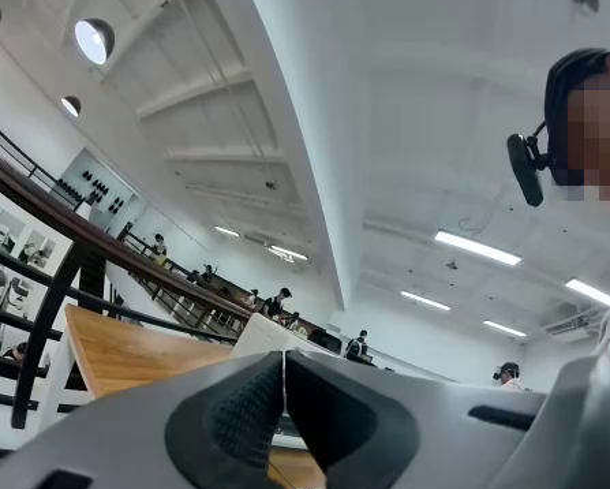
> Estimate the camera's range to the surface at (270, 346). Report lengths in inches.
17.1 in
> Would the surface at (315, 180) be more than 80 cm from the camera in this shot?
yes
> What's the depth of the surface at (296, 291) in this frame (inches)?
227.5 in
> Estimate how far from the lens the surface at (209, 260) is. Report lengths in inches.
256.8 in
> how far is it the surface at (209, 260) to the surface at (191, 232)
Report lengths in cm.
110.0 cm
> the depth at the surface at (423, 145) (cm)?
241.8 cm
